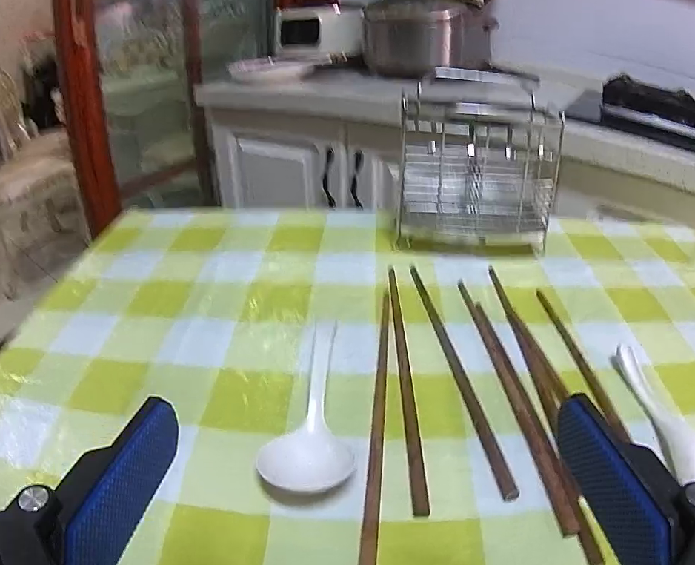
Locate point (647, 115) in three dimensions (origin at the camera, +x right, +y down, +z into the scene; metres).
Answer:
(0.533, -0.297, 0.647)

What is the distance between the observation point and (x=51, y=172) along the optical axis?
168.8 centimetres

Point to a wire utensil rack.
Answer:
(477, 179)

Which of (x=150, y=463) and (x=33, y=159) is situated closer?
(x=150, y=463)

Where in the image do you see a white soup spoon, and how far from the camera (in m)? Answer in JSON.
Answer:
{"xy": [677, 438], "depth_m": 0.234}

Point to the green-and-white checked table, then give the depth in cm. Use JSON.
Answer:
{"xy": [221, 557], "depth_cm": 19.9}

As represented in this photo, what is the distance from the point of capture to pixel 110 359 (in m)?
0.325

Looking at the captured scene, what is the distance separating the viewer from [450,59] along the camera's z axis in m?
0.851

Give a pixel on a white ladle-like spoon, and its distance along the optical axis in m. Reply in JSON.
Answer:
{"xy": [307, 453], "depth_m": 0.244}

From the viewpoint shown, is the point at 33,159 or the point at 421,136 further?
the point at 33,159

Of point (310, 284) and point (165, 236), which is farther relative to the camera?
point (165, 236)

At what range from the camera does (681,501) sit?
0.196ft

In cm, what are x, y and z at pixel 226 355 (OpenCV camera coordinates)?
(-9.1, 5.5, 33.3)

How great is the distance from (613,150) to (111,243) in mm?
657

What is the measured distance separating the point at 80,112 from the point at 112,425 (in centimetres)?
84.0

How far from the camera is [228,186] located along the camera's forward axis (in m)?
1.062

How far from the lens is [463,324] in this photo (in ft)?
1.181

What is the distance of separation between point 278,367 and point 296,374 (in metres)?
0.015

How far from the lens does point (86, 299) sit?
0.397 m

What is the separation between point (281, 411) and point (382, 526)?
103mm

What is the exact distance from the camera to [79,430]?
0.866 ft
